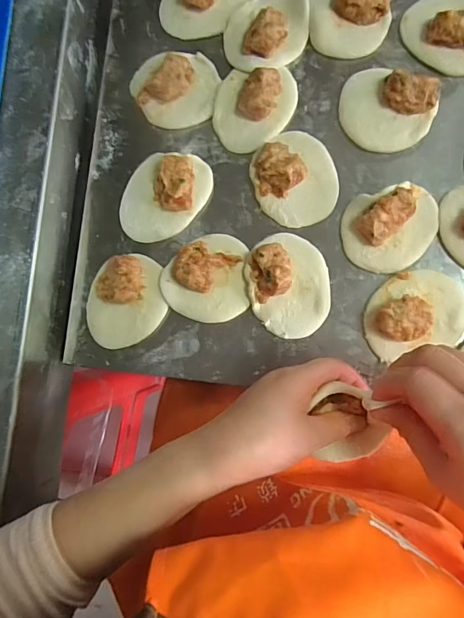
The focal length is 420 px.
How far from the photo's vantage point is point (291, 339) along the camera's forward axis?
1.358 ft

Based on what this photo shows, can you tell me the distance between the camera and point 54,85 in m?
0.419

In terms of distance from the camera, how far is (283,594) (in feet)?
0.716

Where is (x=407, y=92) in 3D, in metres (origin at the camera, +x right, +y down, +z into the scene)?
(0.166, -0.205, 0.399)

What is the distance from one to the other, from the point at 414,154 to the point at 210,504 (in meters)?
0.384

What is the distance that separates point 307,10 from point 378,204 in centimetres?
21.9

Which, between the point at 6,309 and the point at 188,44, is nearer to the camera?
the point at 6,309

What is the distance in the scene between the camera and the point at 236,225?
434 millimetres

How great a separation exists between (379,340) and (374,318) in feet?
0.071

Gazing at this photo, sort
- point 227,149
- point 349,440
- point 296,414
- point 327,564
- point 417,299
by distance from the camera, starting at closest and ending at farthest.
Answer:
point 327,564, point 296,414, point 349,440, point 417,299, point 227,149

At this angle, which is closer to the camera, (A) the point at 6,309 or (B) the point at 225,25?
(A) the point at 6,309

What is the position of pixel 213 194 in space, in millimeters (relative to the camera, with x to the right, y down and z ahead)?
(-19, -119, 439)

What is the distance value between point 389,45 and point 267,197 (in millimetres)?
202

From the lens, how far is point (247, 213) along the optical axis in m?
0.434

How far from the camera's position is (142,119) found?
45.1cm

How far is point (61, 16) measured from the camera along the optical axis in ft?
1.386

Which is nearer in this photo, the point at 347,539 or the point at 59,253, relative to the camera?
the point at 347,539

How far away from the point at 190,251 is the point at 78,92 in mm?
224

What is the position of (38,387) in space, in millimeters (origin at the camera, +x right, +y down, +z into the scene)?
(-194, 79, 425)

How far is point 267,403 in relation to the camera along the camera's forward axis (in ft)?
0.973

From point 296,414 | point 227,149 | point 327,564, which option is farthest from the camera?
point 227,149

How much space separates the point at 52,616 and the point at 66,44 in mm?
492

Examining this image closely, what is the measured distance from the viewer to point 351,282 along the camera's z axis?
16.35 inches
